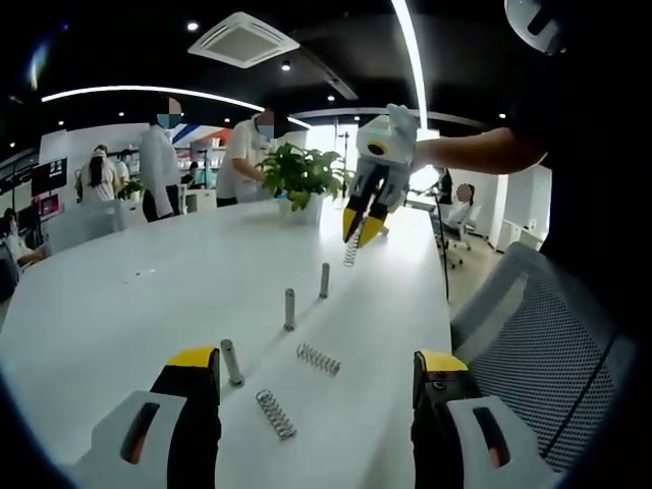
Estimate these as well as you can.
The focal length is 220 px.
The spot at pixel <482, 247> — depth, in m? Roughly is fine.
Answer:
It's about 3.67 metres away.
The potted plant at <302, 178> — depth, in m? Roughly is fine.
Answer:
It's about 0.76 metres away.
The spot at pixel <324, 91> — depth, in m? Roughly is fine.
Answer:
It's about 3.75 metres away.
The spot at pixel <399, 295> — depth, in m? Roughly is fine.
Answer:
It's about 0.37 metres away.
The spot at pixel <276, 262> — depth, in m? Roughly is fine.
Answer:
It's about 0.48 metres away.
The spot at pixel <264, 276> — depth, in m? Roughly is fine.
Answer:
It's about 0.41 metres away.
